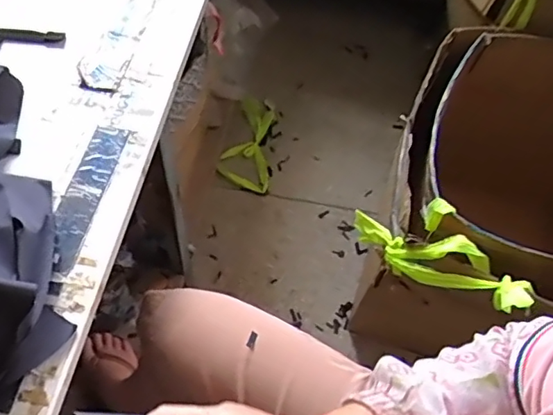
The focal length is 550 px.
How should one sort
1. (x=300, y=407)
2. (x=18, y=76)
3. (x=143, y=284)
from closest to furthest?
1. (x=300, y=407)
2. (x=18, y=76)
3. (x=143, y=284)

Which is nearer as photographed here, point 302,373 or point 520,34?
point 302,373

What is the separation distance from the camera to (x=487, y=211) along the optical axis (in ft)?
4.805

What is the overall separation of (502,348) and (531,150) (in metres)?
1.018

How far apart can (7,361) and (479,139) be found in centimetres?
115.0

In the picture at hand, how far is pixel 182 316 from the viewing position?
60.5 centimetres

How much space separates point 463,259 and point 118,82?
0.562 metres

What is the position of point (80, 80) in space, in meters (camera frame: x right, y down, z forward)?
(-0.238, -0.154, 0.662)

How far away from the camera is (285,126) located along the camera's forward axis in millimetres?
1589

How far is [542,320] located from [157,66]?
51.7cm

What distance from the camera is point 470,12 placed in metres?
1.268

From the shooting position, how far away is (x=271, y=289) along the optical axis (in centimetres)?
131.6

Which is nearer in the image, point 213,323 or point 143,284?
point 213,323

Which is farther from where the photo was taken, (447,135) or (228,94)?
(228,94)

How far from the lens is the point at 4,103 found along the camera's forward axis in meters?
0.622

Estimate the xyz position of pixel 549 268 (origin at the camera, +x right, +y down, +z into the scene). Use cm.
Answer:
(41.4, 9.3, 82.9)

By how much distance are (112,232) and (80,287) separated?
0.064m

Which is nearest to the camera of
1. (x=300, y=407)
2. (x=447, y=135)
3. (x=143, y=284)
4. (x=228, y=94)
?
(x=300, y=407)

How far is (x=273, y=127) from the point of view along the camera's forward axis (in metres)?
1.599

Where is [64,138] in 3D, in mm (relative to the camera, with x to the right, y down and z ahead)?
(-242, -79, 622)

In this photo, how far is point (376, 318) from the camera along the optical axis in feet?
3.679

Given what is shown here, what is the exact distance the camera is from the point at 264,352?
1.896 feet

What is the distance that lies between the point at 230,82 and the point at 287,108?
22.8cm
